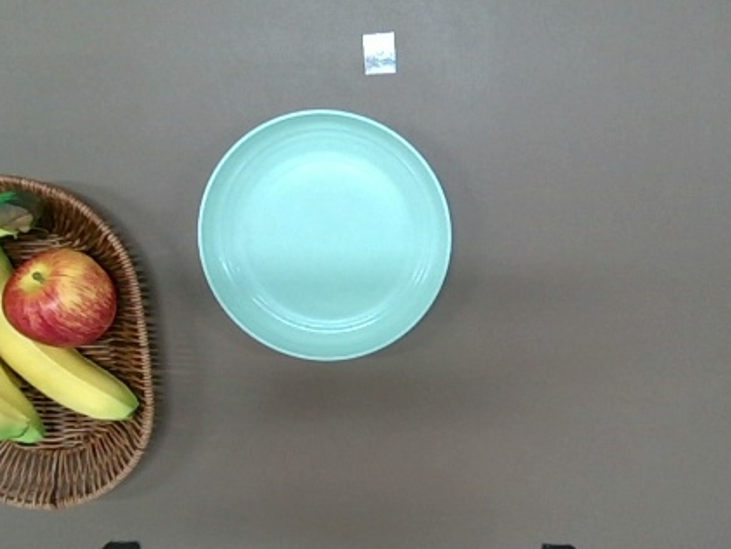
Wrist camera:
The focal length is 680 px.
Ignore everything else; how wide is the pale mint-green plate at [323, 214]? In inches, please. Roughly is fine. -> 8 inches
